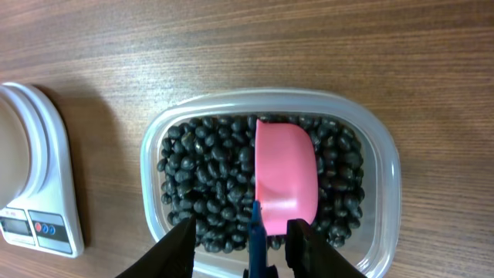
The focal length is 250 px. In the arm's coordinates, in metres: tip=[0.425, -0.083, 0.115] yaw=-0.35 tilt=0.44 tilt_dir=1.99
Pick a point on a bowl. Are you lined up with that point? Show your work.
Bowl: at (367, 250)
Going straight down, the gripper lands at: (270, 193)
Offset right in the picture: about 0.053 m
Offset up in the picture: about -0.032 m
Picture right, in the arm's axes = (cos(yaw), sin(yaw)) = (cos(-0.35), sin(-0.35)) = (0.939, -0.343)
Picture up, in the arm's axes = (-sin(yaw), cos(yaw)) = (0.343, 0.939)
Move = offset right * picture right + offset up * picture up = 0.053 * (0.939, -0.343) + (-0.032) * (0.343, 0.939) = (0.039, -0.048) m
New position = tip + move = (0.425, -0.083) + (0.039, -0.048) = (0.464, -0.131) m
Length of the move = sqrt(0.039^2 + (-0.048)^2) = 0.062 m
Lined up (within 0.02 m)? 0.062 >= 0.02, so no
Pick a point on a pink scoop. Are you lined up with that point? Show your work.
Pink scoop: at (285, 157)
Going straight down, the gripper lands at: (270, 193)
Offset right in the picture: about 0.007 m
Offset up in the picture: about 0.019 m
Picture right, in the arm's axes = (cos(yaw), sin(yaw)) = (cos(-0.35), sin(-0.35)) = (0.939, -0.343)
Picture up, in the arm's axes = (-sin(yaw), cos(yaw)) = (0.343, 0.939)
Move = offset right * picture right + offset up * picture up = 0.007 * (0.939, -0.343) + 0.019 * (0.343, 0.939) = (0.013, 0.015) m
New position = tip + move = (0.425, -0.083) + (0.013, 0.015) = (0.438, -0.068) m
Length of the move = sqrt(0.013^2 + 0.015^2) = 0.01985 m
Lined up (within 0.02 m)? 0.01985 < 0.02, so yes
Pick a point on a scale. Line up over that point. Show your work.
Scale: at (40, 226)
Going straight down, the gripper lands at: (270, 193)
Offset right in the picture: about -0.315 m
Offset up in the picture: about -0.105 m
Picture right, in the arm's axes = (cos(yaw), sin(yaw)) = (cos(-0.35), sin(-0.35)) = (0.939, -0.343)
Picture up, in the arm's axes = (-sin(yaw), cos(yaw)) = (0.343, 0.939)
Move = offset right * picture right + offset up * picture up = -0.315 * (0.939, -0.343) + (-0.105) * (0.343, 0.939) = (-0.332, 0.009) m
New position = tip + move = (0.425, -0.083) + (-0.332, 0.009) = (0.093, -0.074) m
Length of the move = sqrt((-0.332)^2 + 0.009^2) = 0.332 m
Lined up already (within 0.02 m)? 0.332 >= 0.02, so no
